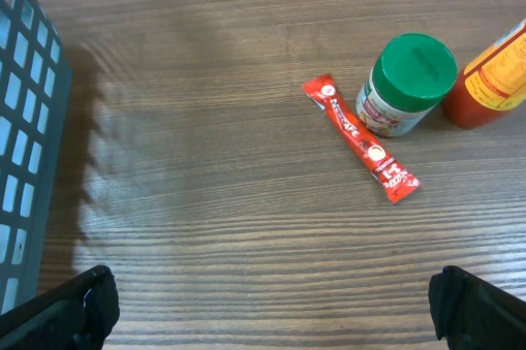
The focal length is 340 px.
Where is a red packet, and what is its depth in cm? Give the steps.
Position in the image: (400, 183)
Endpoints: (312, 80), (408, 194)
Size in pixels = √((408 - 312)² + (194 - 80)²) = 149 px
Physical size ≈ 15.4 cm
Distance = focal length · physical size / size in pixels = 340 · 15.4 / 149 = 35.1 cm
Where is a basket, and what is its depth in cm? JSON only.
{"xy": [7, 66], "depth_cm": 24.1}
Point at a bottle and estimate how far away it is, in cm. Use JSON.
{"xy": [524, 59], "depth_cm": 26.0}
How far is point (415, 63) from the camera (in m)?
0.282
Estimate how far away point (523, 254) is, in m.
0.318
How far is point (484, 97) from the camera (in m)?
0.305
